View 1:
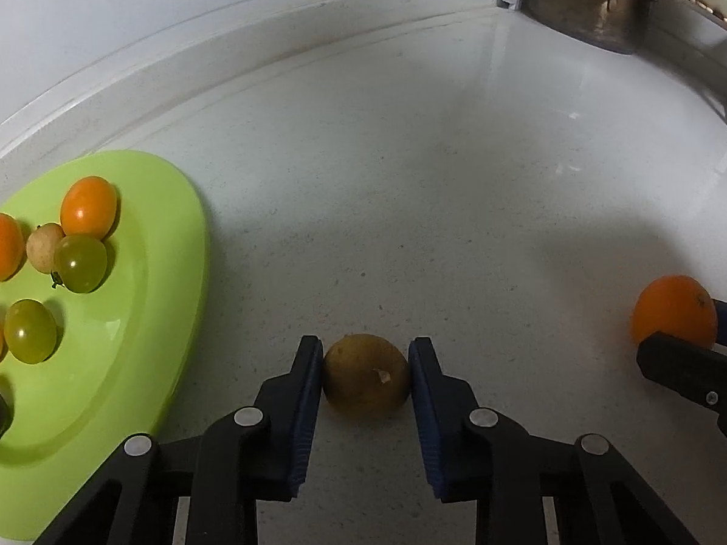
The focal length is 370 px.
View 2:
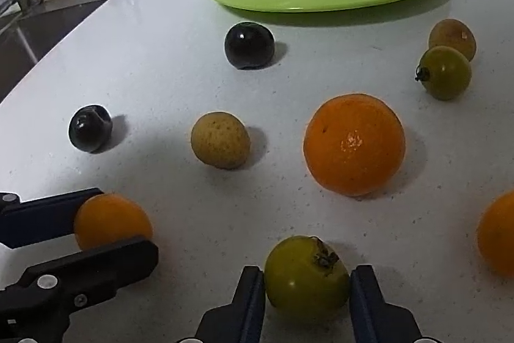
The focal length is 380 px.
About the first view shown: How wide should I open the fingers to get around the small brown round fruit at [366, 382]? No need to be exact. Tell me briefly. The small brown round fruit at [366, 382]: about 25 millimeters.
